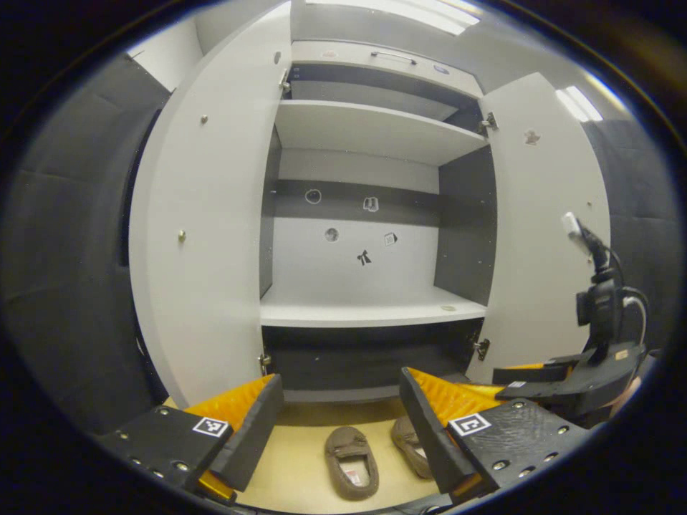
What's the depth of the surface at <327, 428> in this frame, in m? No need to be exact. 0.45 m
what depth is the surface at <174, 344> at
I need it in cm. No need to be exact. 12 cm
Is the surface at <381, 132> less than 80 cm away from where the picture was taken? yes
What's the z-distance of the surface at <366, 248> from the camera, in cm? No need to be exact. 63 cm
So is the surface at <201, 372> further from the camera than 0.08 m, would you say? yes
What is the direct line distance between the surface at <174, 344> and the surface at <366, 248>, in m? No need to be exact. 0.56 m
